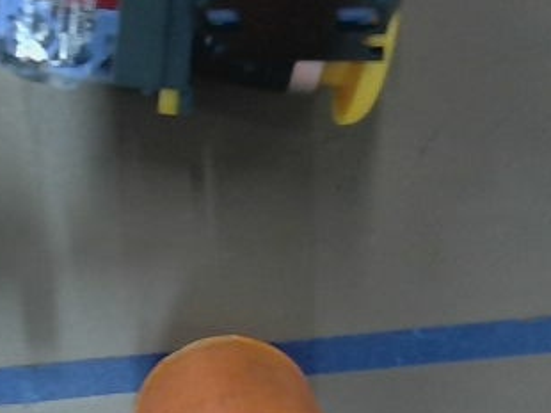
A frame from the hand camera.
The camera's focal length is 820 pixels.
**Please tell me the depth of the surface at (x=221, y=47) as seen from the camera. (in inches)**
5.8 inches

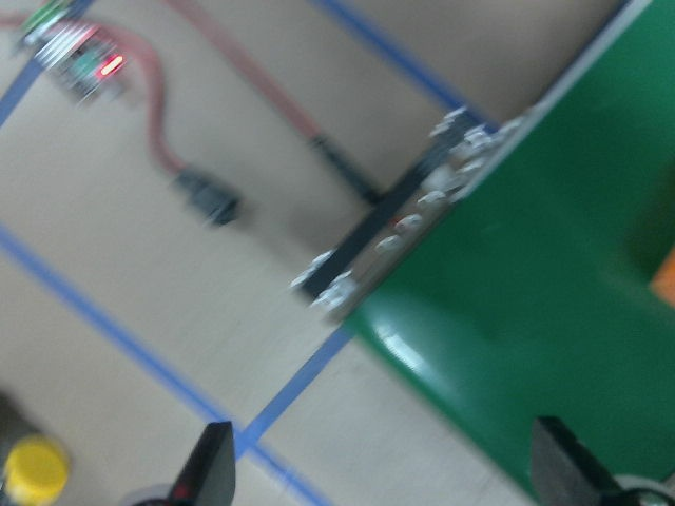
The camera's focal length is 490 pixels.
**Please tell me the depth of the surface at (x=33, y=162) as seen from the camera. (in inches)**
11.3 inches

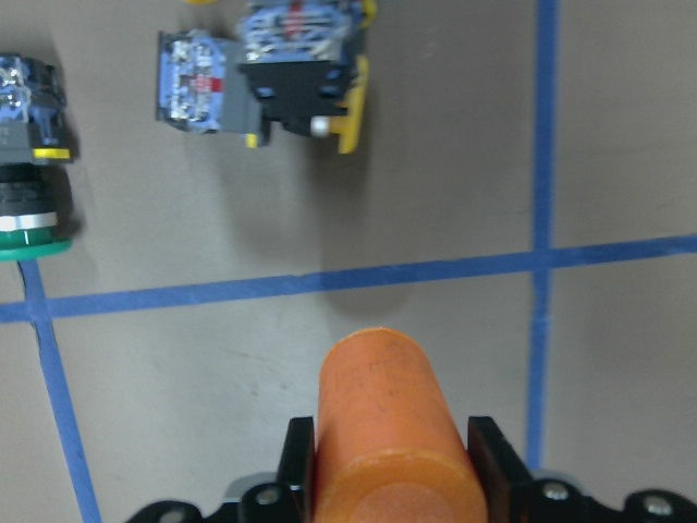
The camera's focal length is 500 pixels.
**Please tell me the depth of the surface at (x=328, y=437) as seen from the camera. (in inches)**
5.4 inches

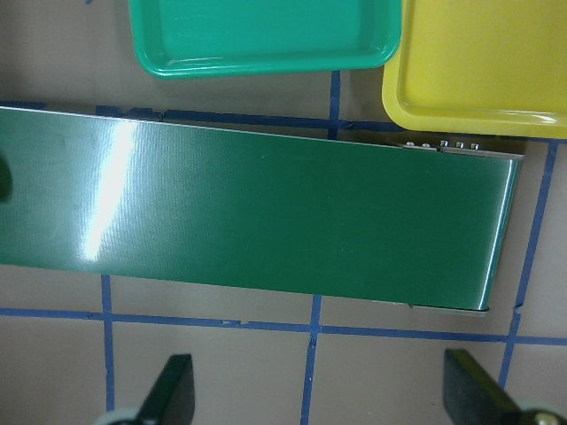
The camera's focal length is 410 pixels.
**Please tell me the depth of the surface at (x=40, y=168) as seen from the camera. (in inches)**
14.7 inches

